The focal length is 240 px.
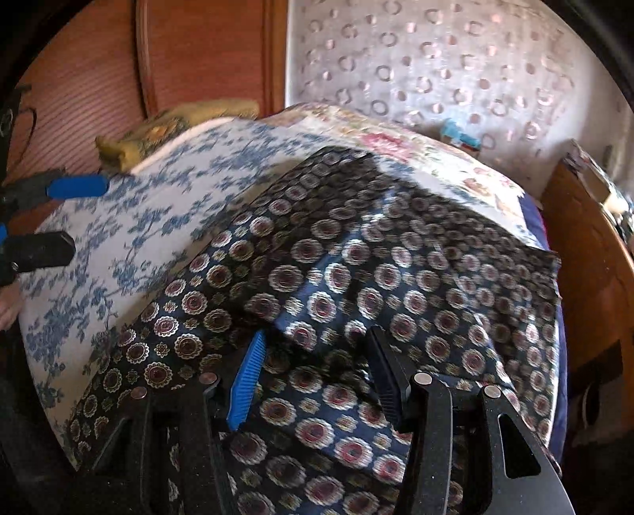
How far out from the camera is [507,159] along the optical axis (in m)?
1.365

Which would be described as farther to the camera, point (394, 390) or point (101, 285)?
point (101, 285)

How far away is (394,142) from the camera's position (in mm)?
1096

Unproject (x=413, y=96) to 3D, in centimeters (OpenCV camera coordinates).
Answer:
(73.4, -132.7, 143.7)

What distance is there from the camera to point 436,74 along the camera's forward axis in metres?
1.221

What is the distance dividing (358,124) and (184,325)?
1401mm

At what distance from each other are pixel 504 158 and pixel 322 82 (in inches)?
62.99

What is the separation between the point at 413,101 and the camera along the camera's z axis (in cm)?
147.1

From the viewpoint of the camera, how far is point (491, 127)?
4.224 ft

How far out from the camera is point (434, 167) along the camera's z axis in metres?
0.967

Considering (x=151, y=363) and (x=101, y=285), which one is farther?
(x=101, y=285)

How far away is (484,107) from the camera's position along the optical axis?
1215mm

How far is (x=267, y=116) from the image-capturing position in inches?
44.90

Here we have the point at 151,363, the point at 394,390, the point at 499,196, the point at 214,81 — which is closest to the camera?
the point at 394,390

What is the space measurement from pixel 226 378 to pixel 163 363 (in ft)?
0.176

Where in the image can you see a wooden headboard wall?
(178, 60)

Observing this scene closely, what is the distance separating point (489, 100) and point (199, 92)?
6.043 feet

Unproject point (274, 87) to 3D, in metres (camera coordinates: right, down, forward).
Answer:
(-0.221, -0.979, 1.053)
